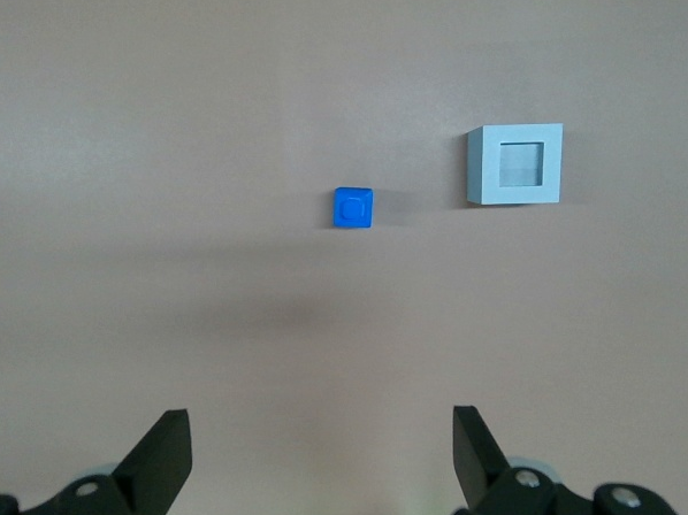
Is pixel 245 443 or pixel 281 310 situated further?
pixel 245 443

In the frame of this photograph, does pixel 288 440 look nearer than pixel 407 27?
No

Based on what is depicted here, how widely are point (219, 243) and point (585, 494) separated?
2.178ft

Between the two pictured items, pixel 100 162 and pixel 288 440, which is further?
pixel 288 440

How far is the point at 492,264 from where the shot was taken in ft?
1.994

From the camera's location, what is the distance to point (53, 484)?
2.315 feet

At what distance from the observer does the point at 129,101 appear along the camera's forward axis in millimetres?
592

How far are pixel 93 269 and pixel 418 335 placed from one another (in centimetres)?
47.3

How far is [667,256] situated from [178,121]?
69.0 cm

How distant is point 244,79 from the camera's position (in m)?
0.580

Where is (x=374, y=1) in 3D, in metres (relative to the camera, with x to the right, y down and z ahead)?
(0.039, -0.325, 0.554)

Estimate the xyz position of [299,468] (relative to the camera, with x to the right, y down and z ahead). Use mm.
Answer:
(-67, 323, 679)

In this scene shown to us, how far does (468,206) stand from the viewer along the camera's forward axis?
0.595 m

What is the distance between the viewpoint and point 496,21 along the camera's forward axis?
551 millimetres

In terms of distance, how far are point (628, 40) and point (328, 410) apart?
64.4 cm

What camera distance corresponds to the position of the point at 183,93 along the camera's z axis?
0.587 metres

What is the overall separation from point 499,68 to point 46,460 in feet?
2.887

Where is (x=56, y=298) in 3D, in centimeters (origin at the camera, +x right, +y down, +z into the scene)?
(-41.7, 5.9, 64.8)

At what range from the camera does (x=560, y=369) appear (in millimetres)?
630

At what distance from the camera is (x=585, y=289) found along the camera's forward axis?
0.607 metres

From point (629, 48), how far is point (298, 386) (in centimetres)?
63.7
